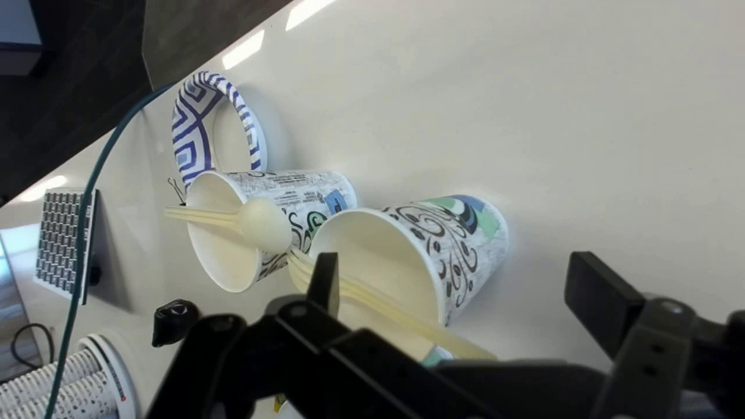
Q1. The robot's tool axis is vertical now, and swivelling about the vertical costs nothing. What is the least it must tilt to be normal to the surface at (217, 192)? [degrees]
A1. about 15°

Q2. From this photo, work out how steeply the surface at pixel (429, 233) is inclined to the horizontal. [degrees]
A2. about 83°

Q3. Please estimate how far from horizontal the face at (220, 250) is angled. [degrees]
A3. about 14°

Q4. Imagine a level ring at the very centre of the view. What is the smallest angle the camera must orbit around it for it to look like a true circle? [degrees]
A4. about 42°

